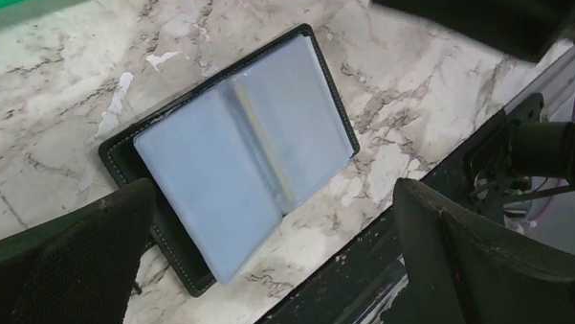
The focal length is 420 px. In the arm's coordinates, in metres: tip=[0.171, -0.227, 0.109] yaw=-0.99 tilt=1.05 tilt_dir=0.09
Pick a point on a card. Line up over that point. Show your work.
Card: at (264, 148)
Spot straight below the gripper: (177, 171)
Offset right in the image: about 0.061 m
Offset up in the image: about 0.010 m
Image right, in the arm's axes = (cos(yaw), sin(yaw)) = (cos(-0.99), sin(-0.99)) = (0.549, -0.836)
Image up, in the arm's axes = (-sin(yaw), cos(yaw)) = (0.836, 0.549)
Move = offset right * image right + offset up * image up = 0.061 * (0.549, -0.836) + 0.010 * (0.836, 0.549) = (0.042, -0.046) m
Goal = tip + move = (0.171, -0.227) + (0.042, -0.046) = (0.213, -0.273) m
Length of the move = sqrt(0.042^2 + (-0.046)^2) = 0.062 m
Lined up already (within 0.02 m)? 0.062 >= 0.02, so no
